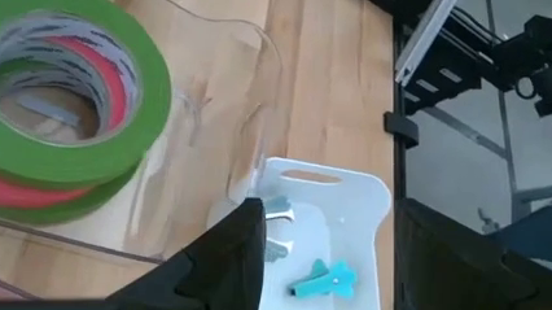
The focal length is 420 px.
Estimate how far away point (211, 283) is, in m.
0.064
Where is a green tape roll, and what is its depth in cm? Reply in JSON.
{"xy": [11, 11], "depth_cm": 22.7}
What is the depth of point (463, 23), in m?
0.671
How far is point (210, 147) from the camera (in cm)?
36.4
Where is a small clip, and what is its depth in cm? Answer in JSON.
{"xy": [324, 283], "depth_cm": 35.2}
